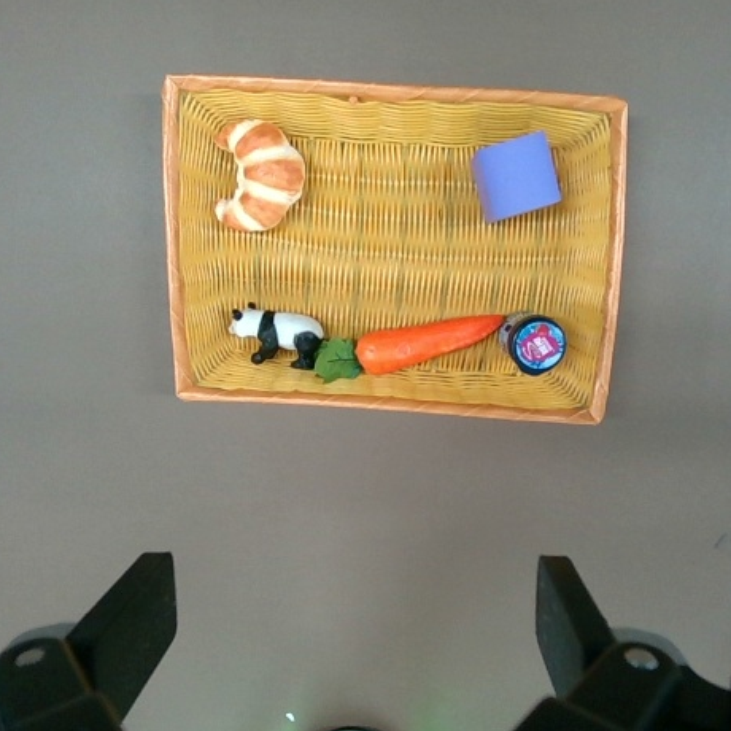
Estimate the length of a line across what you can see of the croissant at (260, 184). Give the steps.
Actual size ~ 9.4 cm
Edges: (259, 121), (261, 229)
Size in pixels = sqrt((261 - 259)**2 + (229 - 121)**2) = 108 px
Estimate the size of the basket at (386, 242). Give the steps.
Actual size ~ 39.5 cm
Edges: (167, 237), (620, 260)
Size in pixels = sqrt((620 - 167)**2 + (260 - 237)**2) = 454 px
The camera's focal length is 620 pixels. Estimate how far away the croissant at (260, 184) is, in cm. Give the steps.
Distance = focal length * actual size / size in pixels = 620 * 9.4 / 108 = 54.0 cm
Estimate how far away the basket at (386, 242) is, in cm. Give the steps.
Distance = focal length * actual size / size in pixels = 620 * 39.5 / 454 = 53.9 cm
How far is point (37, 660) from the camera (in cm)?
10.3
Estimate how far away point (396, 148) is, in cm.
58.3
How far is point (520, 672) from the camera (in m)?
0.677
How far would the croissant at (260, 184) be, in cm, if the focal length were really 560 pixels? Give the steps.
Distance = focal length * actual size / size in pixels = 560 * 9.4 / 108 = 48.7 cm
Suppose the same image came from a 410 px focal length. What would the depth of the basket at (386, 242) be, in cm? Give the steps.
Distance = focal length * actual size / size in pixels = 410 * 39.5 / 454 = 35.7 cm
